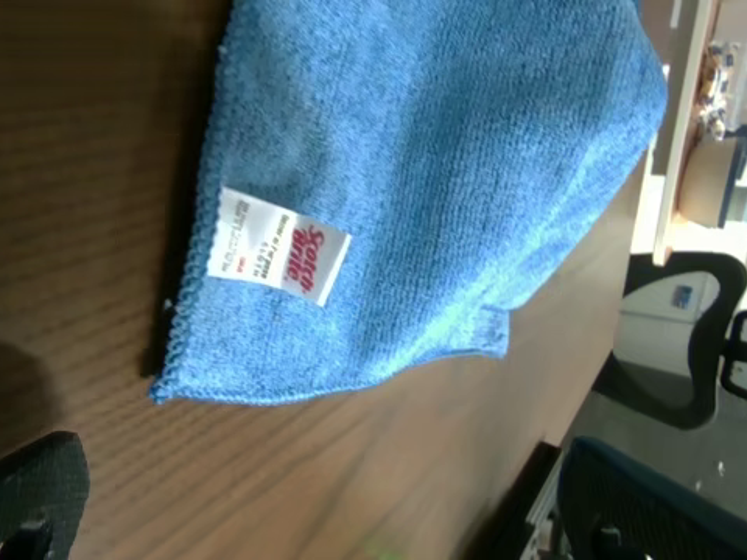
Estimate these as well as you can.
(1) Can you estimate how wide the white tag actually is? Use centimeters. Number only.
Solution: 2.0
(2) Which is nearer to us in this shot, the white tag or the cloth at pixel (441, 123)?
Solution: white tag
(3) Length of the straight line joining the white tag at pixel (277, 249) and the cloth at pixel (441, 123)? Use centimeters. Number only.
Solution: 8.5
